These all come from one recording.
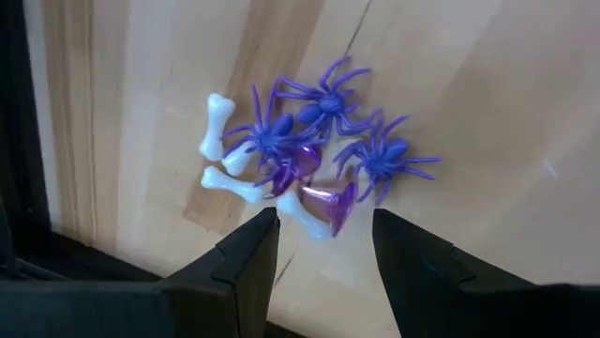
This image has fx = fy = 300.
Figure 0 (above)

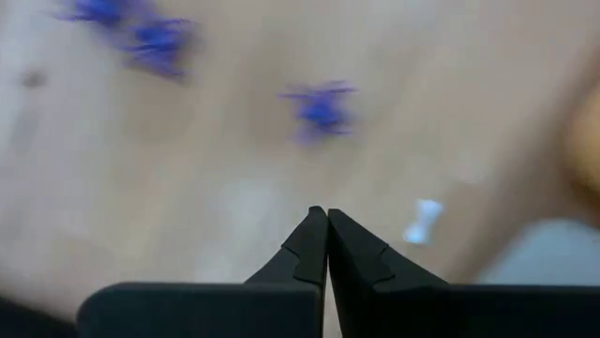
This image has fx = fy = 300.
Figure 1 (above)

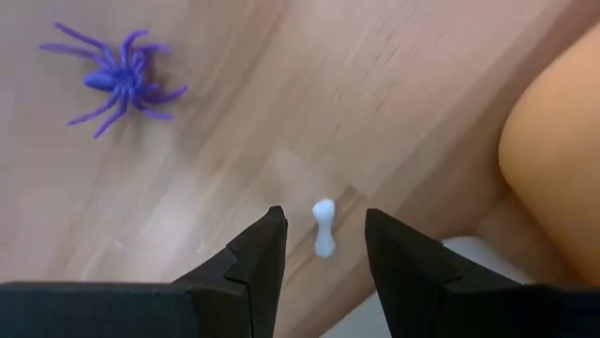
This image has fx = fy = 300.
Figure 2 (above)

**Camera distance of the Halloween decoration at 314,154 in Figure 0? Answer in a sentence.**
It's roughly 107 mm from the lens.

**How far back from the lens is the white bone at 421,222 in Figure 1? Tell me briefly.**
About 158 mm from the camera.

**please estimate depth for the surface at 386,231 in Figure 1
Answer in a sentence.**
It's roughly 159 mm from the lens.

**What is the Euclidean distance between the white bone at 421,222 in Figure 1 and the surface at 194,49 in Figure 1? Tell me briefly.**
Around 136 mm, point to point.

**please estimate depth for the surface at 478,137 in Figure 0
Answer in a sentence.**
The camera is 95 mm from the surface at 478,137 in Figure 0.

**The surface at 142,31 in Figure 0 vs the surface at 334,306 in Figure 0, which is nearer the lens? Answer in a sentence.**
The surface at 142,31 in Figure 0 sits closer.

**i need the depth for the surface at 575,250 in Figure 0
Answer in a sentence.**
It's 110 mm away.

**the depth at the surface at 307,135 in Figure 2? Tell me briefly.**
Looks like 101 mm.

